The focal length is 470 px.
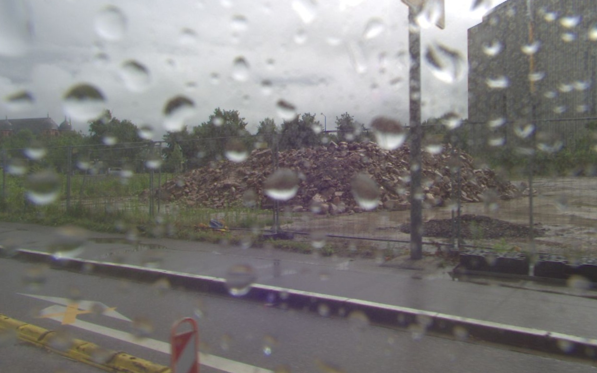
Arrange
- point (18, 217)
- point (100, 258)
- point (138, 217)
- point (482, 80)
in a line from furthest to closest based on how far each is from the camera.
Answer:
point (482, 80)
point (18, 217)
point (138, 217)
point (100, 258)

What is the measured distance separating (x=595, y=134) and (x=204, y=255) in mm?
56733

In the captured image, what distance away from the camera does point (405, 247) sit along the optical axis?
27.1 ft

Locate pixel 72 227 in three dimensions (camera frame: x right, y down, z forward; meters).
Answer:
(-5.64, 0.99, 12.13)

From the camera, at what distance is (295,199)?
15.6 meters

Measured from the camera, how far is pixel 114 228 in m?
11.3

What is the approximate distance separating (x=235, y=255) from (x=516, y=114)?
69.3 metres

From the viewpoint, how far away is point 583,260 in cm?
565

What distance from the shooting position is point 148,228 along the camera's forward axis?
34.6ft

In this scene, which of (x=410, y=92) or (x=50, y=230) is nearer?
(x=410, y=92)

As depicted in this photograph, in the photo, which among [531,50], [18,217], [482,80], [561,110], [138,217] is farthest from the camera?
[482,80]

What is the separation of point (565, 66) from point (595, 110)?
7728mm

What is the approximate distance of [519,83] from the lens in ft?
219

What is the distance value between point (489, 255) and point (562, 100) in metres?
67.4

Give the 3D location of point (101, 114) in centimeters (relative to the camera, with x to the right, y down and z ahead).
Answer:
(-3048, -1083, 7416)

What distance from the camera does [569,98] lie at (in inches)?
2497

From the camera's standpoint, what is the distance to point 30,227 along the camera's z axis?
1260cm

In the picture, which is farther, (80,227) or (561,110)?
(561,110)

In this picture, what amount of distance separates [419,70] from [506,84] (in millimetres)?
71039

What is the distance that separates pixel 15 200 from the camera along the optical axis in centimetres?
1531

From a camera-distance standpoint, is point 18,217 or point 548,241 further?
point 18,217

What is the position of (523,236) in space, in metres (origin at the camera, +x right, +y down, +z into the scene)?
(4.38, 0.94, 9.00)

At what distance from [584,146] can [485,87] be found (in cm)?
2901
